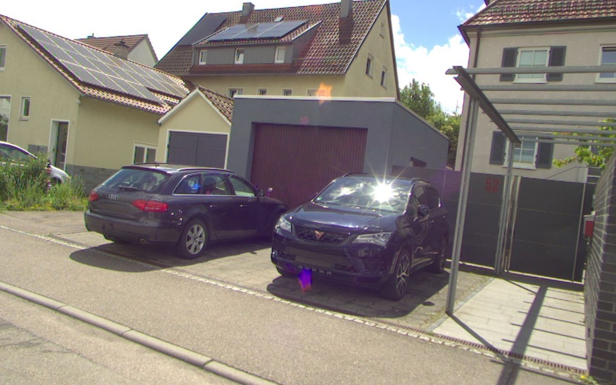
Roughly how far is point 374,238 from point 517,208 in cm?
495

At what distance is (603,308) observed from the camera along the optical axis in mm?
4115

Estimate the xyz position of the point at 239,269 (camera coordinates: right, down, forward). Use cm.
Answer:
(-105, 113, 711)

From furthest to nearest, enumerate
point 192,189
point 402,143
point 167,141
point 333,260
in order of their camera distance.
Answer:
point 167,141, point 402,143, point 192,189, point 333,260

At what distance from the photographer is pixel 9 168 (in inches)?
460

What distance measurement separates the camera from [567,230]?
9.32 meters

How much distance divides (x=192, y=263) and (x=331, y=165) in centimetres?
509

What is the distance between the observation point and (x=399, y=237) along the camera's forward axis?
582cm

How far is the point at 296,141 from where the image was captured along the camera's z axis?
11.9 m

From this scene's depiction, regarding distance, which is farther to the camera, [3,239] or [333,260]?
[3,239]

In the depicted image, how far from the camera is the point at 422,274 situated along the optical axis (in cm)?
827

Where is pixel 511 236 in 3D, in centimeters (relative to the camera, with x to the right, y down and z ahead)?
(410, 85, 961)

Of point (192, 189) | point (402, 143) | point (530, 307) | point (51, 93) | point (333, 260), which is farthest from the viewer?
point (51, 93)

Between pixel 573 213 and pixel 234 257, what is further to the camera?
pixel 573 213

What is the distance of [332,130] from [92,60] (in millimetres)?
13273

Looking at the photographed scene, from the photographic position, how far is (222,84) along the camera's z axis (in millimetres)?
27209

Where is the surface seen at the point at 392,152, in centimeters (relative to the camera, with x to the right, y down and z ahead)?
(189, -86, 1063)

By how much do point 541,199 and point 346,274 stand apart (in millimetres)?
5699

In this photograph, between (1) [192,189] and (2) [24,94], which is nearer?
(1) [192,189]

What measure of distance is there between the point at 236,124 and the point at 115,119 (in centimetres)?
776

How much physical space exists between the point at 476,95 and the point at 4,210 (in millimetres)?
10494

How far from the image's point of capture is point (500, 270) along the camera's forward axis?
9.06 meters

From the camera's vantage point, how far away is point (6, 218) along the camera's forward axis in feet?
32.4
